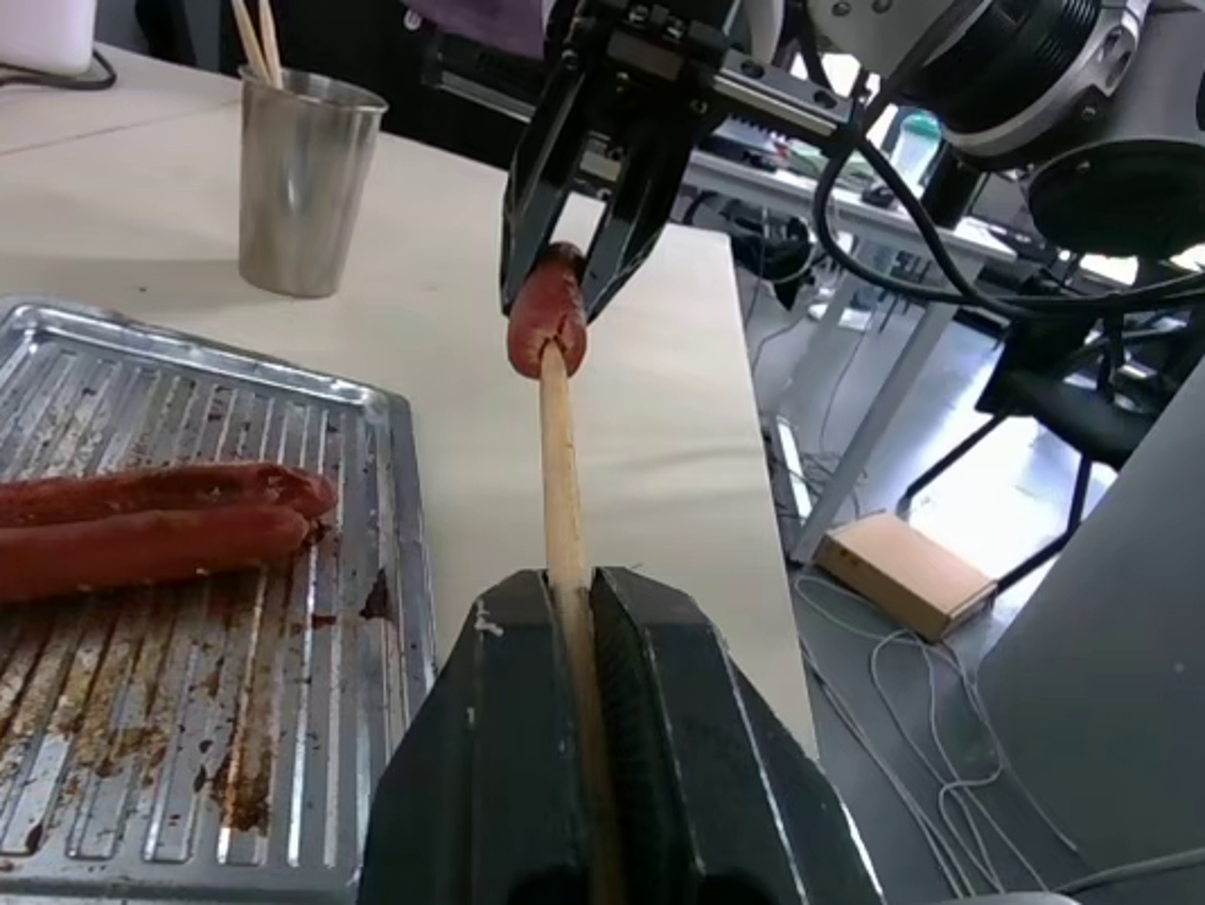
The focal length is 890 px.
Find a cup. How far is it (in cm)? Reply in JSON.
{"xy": [310, 134], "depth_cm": 37.0}
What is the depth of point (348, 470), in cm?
27.1
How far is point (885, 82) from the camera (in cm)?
25.9
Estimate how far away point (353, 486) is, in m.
0.26
